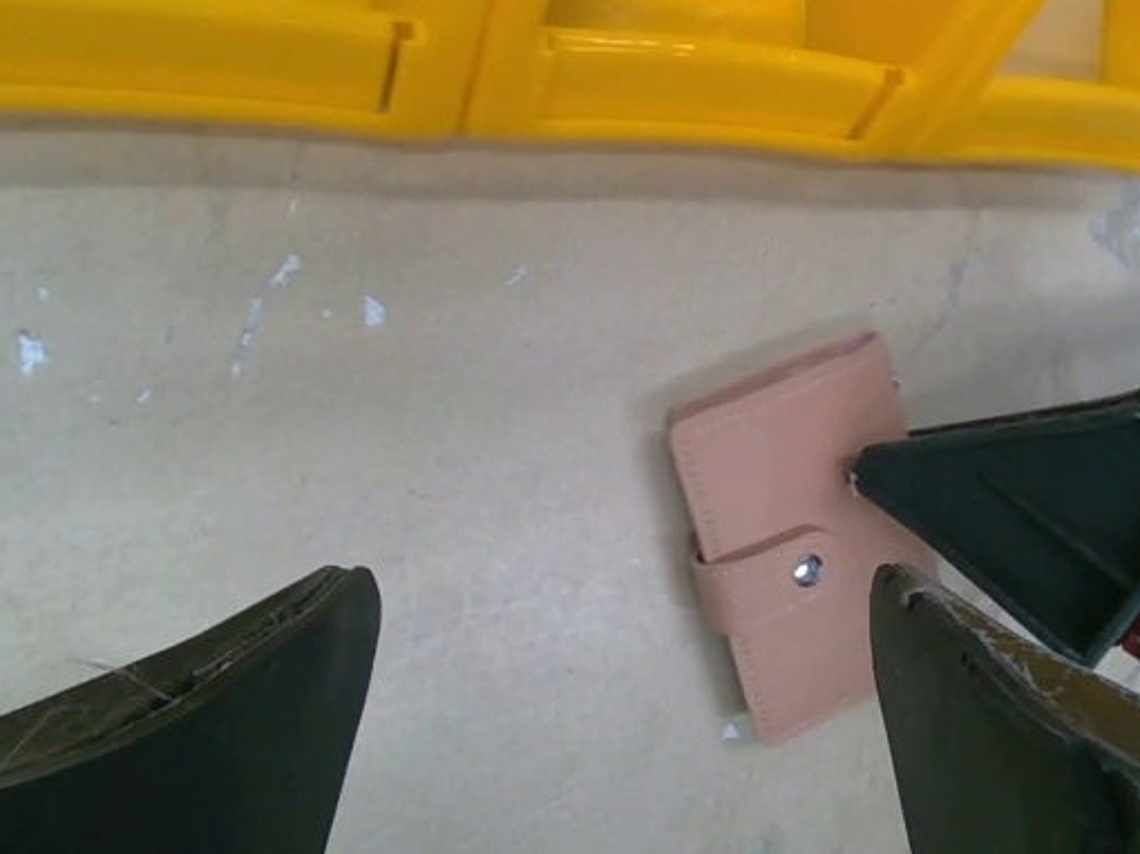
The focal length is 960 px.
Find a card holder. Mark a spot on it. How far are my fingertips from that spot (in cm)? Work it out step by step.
Where the fingertips would meet: pixel (618, 588), depth ≈ 14.8 cm
Card holder: pixel (796, 539), depth ≈ 27.7 cm
Forward = object depth − fingertip depth = 27.7 − 14.8 = 12.9 cm
Right of the fingertips ≈ 4.4 cm
Down from the fingertips ≈ 0.8 cm
Total distance = √(forward² + right² + down²) = √(12.9² + 4.4² + 0.8²) = 13.7 cm
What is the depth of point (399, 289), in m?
0.233
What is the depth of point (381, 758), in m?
0.245
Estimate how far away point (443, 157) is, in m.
0.234
